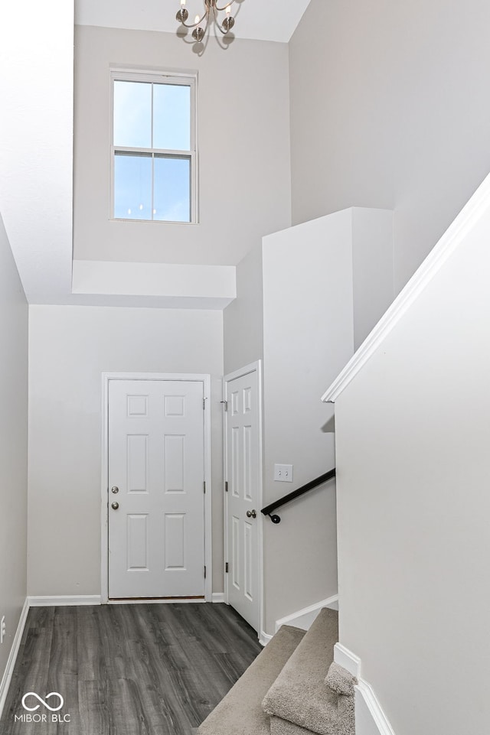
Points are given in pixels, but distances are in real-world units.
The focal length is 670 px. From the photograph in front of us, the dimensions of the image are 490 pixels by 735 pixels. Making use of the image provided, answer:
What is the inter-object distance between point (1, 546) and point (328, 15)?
434 centimetres

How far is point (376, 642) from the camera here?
94.2 inches

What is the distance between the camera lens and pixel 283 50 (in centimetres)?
606

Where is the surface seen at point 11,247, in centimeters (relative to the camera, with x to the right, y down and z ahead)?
(-134, -69, 381)

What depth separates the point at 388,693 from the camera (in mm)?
2279

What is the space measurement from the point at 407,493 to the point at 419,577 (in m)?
0.26

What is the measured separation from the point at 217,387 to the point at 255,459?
135 centimetres

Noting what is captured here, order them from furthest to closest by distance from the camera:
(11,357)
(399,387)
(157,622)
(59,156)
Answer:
(157,622) → (11,357) → (59,156) → (399,387)

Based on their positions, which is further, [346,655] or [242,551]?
[242,551]

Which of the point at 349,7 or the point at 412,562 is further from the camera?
the point at 349,7

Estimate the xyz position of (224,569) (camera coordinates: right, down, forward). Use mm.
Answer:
(-174, 1732, 5703)

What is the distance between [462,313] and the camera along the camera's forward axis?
1.79 m

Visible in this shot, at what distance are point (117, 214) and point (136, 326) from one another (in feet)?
3.23

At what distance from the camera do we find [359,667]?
2547 mm

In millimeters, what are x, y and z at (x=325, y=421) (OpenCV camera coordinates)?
(518, 347, 4312)

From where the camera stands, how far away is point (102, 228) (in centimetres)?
568

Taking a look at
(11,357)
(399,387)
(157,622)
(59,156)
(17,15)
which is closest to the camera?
(17,15)

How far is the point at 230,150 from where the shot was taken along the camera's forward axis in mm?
5926

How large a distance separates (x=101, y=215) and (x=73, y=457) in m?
2.08

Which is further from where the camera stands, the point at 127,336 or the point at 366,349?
the point at 127,336

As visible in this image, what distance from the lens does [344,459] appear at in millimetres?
2732

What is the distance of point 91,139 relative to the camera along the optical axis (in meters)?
5.68

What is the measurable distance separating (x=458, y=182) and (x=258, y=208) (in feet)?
9.55
